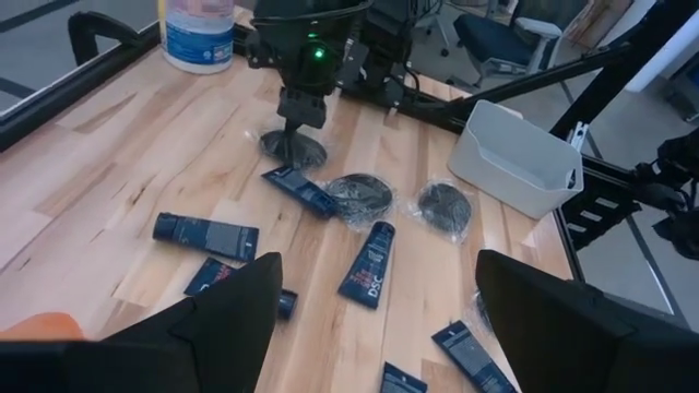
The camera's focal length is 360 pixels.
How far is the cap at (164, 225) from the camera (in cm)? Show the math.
Physical span ≈ 2.8 cm
Endpoints: (160, 240), (169, 213)
Span in pixels = sqrt((169 - 160)^2 + (240 - 213)^2) = 28 px
Distance from the camera = focal length * physical span / span in pixels = 360 * 2.8 / 28 = 36.0 cm
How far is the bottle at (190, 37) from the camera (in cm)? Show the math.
Physical span ≈ 10.3 cm
Endpoints: (162, 37), (232, 37)
Span in pixels = 232 - 162 = 70 px
Distance from the camera = focal length * physical span / span in pixels = 360 * 10.3 / 70 = 53.0 cm
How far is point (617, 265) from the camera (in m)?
1.866
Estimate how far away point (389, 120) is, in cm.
63.9
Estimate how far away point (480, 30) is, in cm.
218.2
